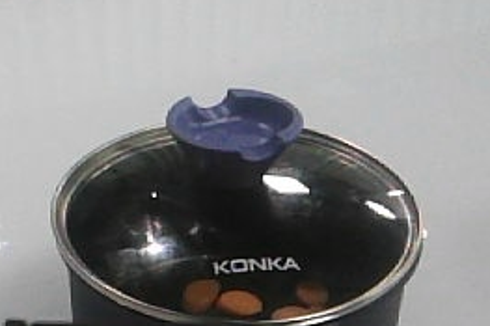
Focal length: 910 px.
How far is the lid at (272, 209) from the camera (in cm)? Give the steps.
Real size: about 16.8 cm
Edges: (54, 209), (416, 209)
Size in pixels = 416 - 54 = 362 px
Depth = focal length * real size / size in pixels = 910 * 16.8 / 362 = 42.2 cm
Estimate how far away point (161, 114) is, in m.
0.699
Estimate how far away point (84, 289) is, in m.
0.395
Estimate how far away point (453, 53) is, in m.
0.777
